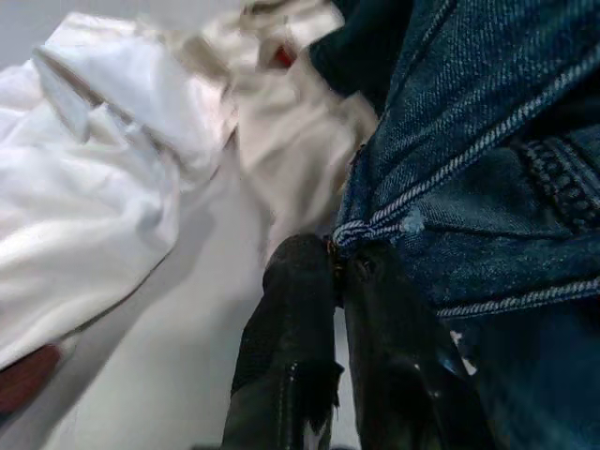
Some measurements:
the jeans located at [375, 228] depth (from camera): 8.7 cm
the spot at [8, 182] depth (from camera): 16.7 cm
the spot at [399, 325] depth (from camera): 6.3 cm
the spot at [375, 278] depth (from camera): 7.4 cm
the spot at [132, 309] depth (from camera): 18.5 cm
